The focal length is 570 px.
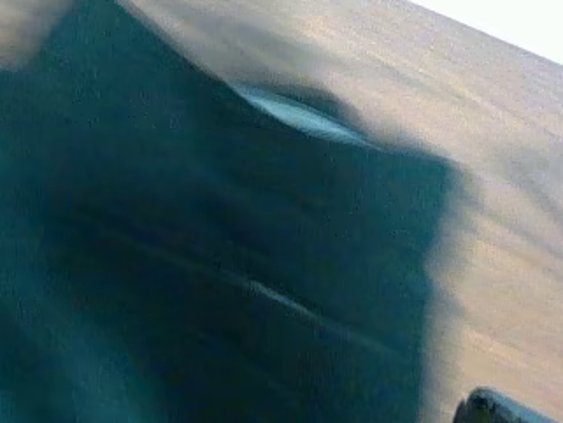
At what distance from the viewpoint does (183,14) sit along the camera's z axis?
364 mm

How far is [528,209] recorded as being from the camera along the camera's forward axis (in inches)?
14.94

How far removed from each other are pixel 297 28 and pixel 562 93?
0.605ft

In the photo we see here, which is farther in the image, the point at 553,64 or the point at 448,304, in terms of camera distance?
the point at 553,64

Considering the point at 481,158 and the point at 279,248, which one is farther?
the point at 481,158

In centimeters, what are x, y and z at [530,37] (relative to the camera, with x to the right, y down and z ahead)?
(16.7, -11.8, 42.1)

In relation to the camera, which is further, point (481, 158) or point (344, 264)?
point (481, 158)

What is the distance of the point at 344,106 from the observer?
14.61 inches

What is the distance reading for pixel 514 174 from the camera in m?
0.385

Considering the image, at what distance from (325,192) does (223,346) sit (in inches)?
3.53

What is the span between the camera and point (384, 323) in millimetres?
271

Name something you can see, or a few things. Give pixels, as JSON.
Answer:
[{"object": "dark folded garment", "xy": [149, 255]}]

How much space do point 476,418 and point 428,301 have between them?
19.5 cm

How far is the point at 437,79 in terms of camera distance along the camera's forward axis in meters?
0.395

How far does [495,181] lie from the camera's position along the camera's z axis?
380mm

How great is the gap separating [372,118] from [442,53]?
7.5cm

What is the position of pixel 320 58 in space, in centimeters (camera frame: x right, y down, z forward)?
(2.3, -9.9, 37.8)

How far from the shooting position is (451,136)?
0.383m
